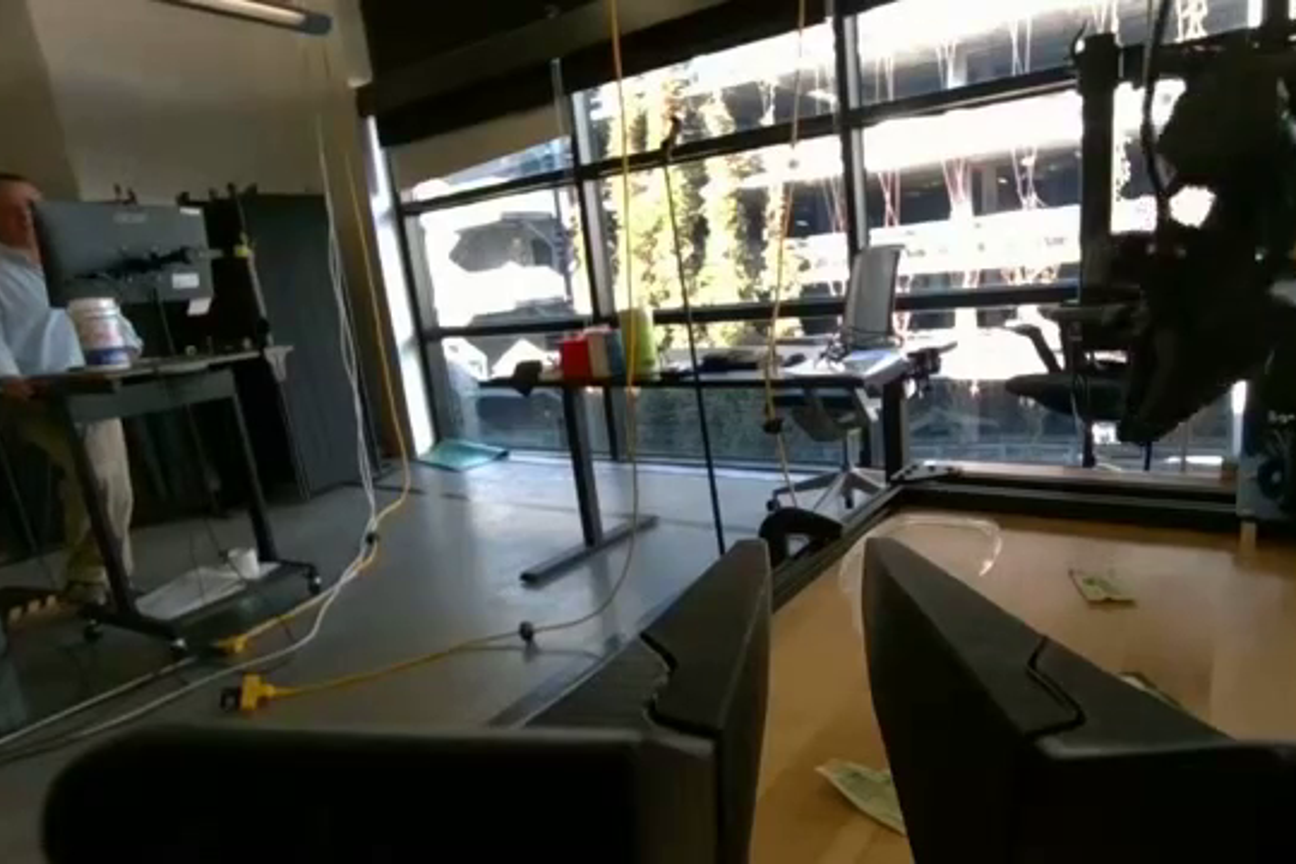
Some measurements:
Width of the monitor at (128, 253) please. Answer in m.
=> 0.30
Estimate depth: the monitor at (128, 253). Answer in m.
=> 2.40
